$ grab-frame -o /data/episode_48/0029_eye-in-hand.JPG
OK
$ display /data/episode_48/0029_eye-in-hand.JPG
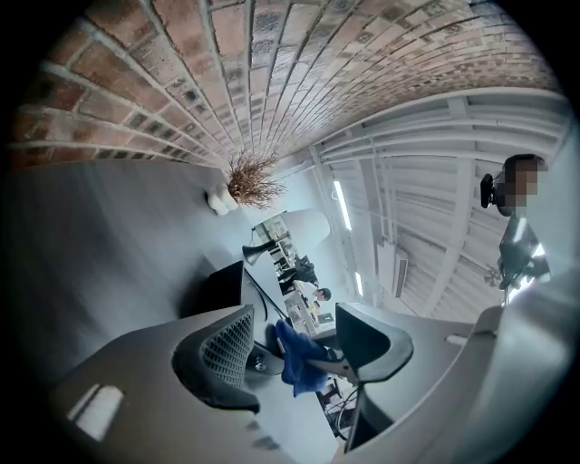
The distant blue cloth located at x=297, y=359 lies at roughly 0.7ft from the camera.
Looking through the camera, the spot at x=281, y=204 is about 12.4ft away.
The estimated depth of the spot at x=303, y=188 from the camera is 12.3ft.
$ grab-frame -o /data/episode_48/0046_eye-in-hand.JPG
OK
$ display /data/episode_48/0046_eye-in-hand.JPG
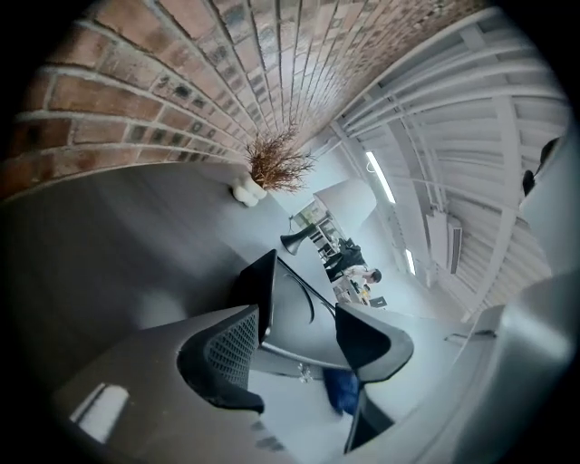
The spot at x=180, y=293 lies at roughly 0.4ft from the camera.
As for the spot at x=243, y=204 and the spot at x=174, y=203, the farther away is the spot at x=243, y=204.
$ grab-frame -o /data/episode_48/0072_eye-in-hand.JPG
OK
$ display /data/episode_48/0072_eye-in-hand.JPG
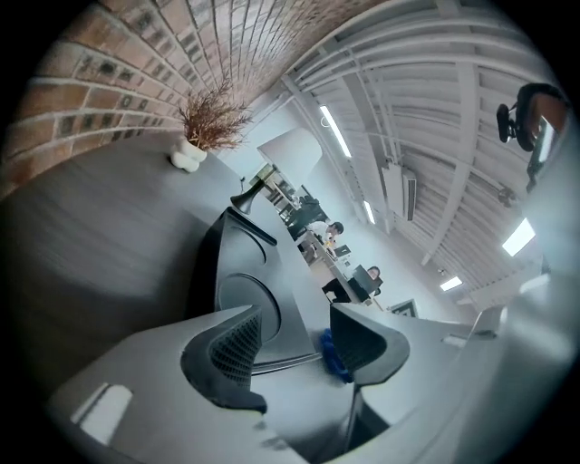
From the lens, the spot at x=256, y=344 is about 0.3ft away.
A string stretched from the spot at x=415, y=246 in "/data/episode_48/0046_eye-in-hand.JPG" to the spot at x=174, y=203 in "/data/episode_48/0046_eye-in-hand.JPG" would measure 14.7ft.
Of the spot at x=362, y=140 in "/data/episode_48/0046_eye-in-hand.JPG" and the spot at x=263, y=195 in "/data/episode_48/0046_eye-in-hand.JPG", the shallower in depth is the spot at x=263, y=195 in "/data/episode_48/0046_eye-in-hand.JPG".
